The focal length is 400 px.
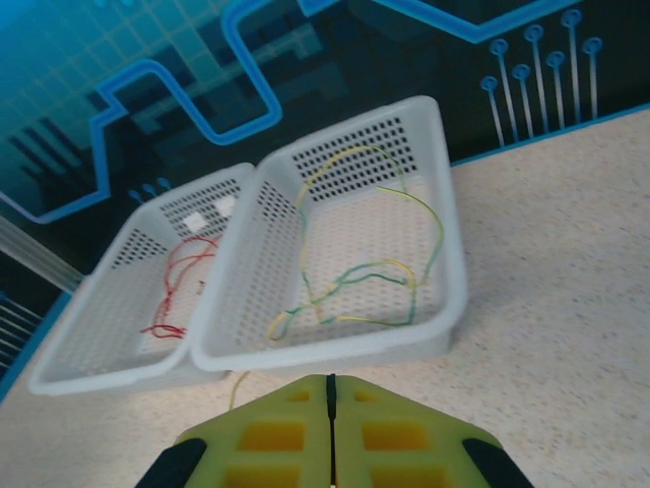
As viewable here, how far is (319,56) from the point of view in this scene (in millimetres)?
488

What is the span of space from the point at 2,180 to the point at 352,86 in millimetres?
664

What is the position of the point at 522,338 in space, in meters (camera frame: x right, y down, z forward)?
(0.174, 0.080, 0.351)

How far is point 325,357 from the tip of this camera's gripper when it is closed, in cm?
22.1

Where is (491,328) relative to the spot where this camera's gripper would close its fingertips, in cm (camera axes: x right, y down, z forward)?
(15.2, 4.1, 27.7)

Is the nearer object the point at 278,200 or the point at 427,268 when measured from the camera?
the point at 427,268

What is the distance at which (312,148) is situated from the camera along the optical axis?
565mm

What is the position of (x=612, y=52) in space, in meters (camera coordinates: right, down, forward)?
(0.321, -0.219, 0.441)

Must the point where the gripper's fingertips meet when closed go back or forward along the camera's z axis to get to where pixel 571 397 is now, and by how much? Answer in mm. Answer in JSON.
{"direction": "forward", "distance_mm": 211}

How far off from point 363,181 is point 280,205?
0.124 metres

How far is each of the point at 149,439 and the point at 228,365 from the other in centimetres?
22.0

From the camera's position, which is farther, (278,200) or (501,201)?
(278,200)

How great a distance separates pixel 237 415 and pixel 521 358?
33.1cm

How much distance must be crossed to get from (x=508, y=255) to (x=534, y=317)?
0.078m

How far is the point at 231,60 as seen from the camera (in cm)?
50.6

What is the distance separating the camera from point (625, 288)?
0.337m

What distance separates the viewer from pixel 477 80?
1.589ft

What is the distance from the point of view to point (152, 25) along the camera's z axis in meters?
0.487

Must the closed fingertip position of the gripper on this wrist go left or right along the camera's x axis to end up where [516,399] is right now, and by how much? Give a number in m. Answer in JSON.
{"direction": "right", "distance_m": 0.153}

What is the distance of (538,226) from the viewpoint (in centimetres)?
41.8

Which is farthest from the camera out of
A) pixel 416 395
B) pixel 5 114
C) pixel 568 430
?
pixel 5 114

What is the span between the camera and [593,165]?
438mm

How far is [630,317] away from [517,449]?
14.3cm

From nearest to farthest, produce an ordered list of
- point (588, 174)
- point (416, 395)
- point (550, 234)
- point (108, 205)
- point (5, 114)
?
1. point (416, 395)
2. point (550, 234)
3. point (588, 174)
4. point (5, 114)
5. point (108, 205)

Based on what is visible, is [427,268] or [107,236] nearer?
[427,268]

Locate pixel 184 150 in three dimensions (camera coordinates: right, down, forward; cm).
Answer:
(-22.2, -15.2, 62.0)

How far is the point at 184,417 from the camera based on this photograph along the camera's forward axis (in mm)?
473
